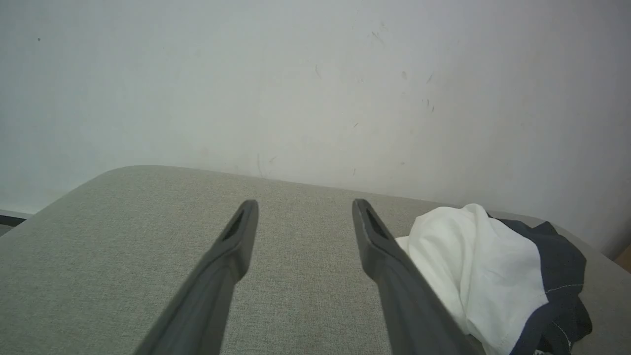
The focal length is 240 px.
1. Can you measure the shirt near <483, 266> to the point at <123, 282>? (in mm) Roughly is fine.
366mm
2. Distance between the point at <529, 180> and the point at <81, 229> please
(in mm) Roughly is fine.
1013mm
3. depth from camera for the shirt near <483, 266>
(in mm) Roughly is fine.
233mm
